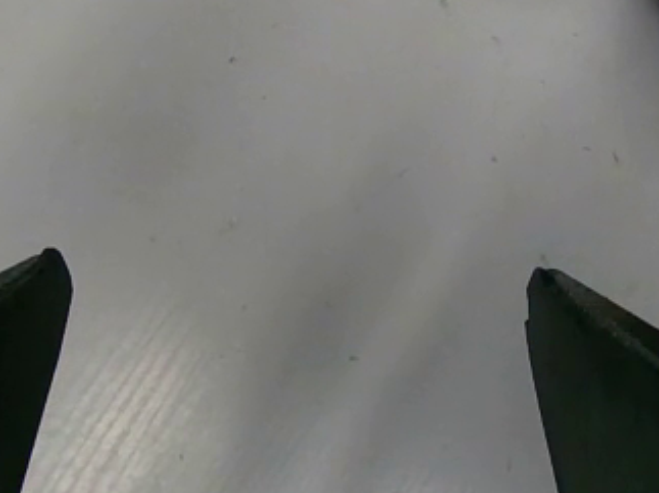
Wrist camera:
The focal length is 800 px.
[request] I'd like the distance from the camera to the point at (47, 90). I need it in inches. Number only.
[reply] 13.8
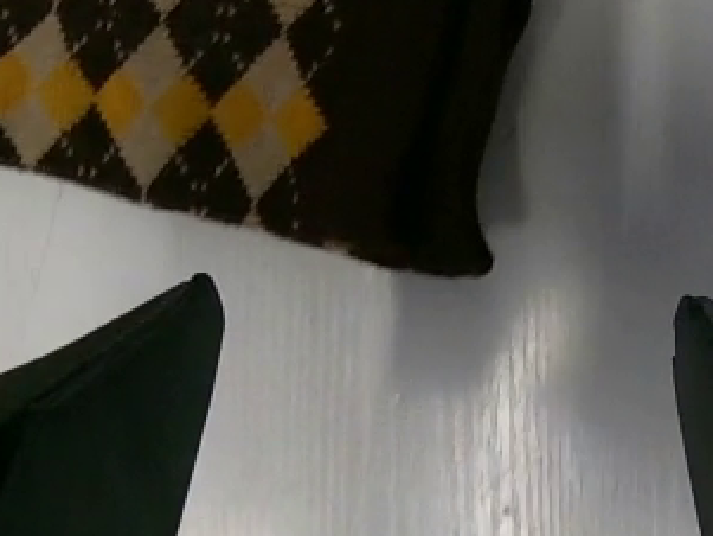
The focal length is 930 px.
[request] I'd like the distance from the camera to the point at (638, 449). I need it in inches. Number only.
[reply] 7.7
